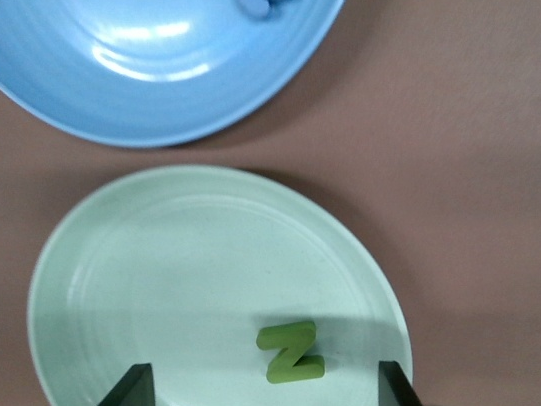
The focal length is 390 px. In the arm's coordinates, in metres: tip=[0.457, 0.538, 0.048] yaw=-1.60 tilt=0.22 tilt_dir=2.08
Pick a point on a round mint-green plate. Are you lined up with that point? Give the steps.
Round mint-green plate: pixel (171, 256)
Where the gripper would land: (283, 330)
Offset right in the picture: about -0.061 m
Offset up in the picture: about 0.034 m
Picture right, in the arm's axes = (cos(yaw), sin(yaw)) = (cos(-1.60), sin(-1.60)) = (-0.029, -1.000)
Picture up, in the arm's axes = (-sin(yaw), cos(yaw)) = (1.000, -0.029)
Move = offset right * picture right + offset up * picture up = -0.061 * (-0.029, -1.000) + 0.034 * (1.000, -0.029) = (0.036, 0.060) m
Goal = tip + move = (0.457, 0.538) + (0.036, 0.060) = (0.493, 0.598) m
Length of the move = sqrt(0.036^2 + 0.060^2) = 0.070 m
Lined up (within 0.02 m)? 0.070 >= 0.02, so no
